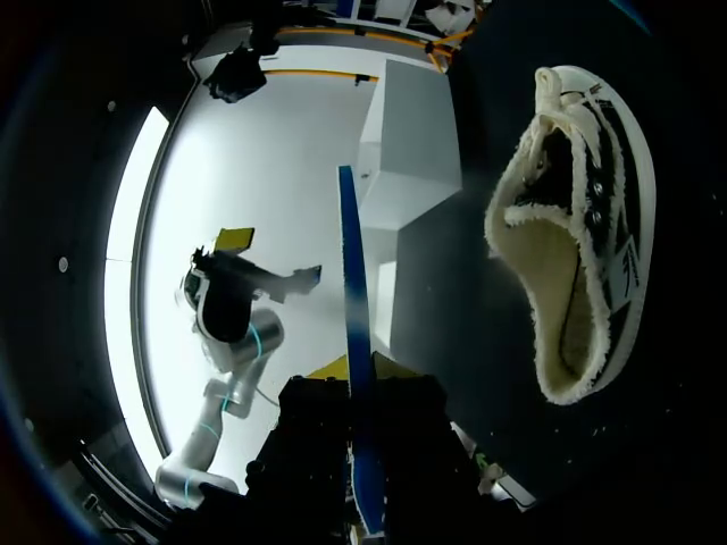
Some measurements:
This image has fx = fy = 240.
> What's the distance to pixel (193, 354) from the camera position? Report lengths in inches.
Close to 53.4 in.
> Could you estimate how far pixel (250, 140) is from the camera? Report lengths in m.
Looks like 1.452 m.
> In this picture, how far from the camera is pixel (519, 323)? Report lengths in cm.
Looks like 21.5 cm.
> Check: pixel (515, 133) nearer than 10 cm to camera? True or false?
False.
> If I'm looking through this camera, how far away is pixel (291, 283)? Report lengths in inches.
Its depth is about 11.3 in.
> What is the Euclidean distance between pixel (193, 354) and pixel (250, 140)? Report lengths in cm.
approx 164.1 cm
